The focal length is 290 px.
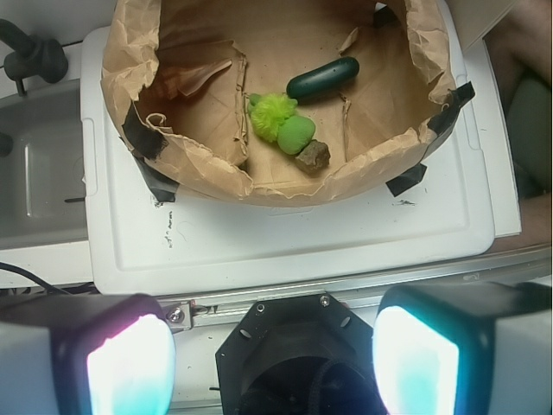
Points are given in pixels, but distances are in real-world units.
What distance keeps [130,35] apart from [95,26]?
165 millimetres

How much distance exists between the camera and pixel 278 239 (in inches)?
10.87

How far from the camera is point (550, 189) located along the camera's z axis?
41.0 cm

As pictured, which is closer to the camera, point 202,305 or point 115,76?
point 115,76

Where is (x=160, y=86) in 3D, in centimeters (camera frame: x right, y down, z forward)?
(-9.7, -11.8, 26.3)

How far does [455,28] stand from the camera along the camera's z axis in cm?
27.8

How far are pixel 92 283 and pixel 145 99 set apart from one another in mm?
212

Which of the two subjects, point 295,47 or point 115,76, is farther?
point 295,47

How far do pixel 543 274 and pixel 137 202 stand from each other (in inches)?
16.67

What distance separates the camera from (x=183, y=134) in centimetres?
28.8

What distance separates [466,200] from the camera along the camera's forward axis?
0.897 ft

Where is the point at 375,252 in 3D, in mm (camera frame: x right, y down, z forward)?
(108, 40, 272)

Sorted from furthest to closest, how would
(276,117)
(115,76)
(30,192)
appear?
1. (30,192)
2. (276,117)
3. (115,76)

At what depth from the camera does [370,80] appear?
11.20 inches

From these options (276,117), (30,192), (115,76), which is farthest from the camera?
(30,192)

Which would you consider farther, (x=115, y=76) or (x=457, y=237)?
(x=457, y=237)

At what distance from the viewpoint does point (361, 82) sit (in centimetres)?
28.4

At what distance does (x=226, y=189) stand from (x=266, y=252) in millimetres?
128

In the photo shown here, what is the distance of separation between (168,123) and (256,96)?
0.306 feet

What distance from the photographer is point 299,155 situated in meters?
0.261

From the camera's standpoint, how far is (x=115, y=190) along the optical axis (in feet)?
0.936

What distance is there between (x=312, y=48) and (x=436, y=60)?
144 millimetres

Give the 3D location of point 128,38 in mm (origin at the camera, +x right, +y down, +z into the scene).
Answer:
(-92, -118, 185)
